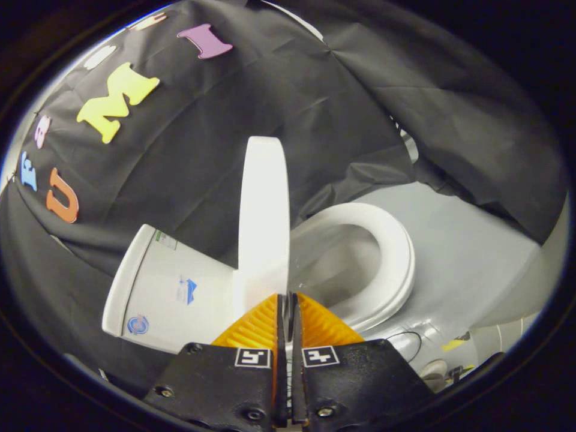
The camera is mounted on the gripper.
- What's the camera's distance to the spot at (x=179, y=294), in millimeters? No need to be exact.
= 380
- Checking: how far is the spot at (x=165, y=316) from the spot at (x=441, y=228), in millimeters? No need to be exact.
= 930
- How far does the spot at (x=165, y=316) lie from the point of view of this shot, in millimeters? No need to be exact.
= 301
